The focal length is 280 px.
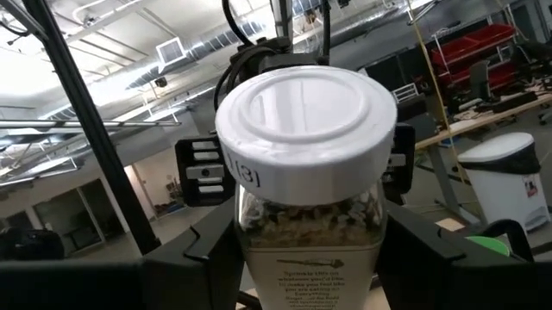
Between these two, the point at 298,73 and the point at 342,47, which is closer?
the point at 298,73

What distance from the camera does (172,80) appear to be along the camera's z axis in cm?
468.3

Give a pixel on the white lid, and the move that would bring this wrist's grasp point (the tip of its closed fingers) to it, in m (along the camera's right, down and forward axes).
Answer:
(302, 116), offset (-0.004, -0.029, -0.038)

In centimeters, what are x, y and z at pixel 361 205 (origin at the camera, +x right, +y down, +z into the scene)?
(2.3, 1.3, 7.5)

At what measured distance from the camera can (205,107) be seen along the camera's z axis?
201.90 inches

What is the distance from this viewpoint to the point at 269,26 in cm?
383.1

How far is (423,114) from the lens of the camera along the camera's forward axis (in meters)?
2.116

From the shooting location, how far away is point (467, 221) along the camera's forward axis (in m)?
2.258

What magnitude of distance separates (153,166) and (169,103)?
1160 millimetres

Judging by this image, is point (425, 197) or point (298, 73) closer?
point (298, 73)

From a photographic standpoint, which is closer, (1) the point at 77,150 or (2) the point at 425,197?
(2) the point at 425,197

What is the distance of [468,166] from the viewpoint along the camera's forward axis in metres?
1.899

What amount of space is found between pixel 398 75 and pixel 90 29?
4.419 m

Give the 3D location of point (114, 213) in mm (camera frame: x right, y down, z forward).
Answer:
(-2844, 987, 4827)

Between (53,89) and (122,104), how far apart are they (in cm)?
111.1

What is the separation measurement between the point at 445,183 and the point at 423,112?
2.605 ft

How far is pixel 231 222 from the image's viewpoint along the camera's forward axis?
0.079 meters

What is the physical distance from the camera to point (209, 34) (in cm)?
391.6
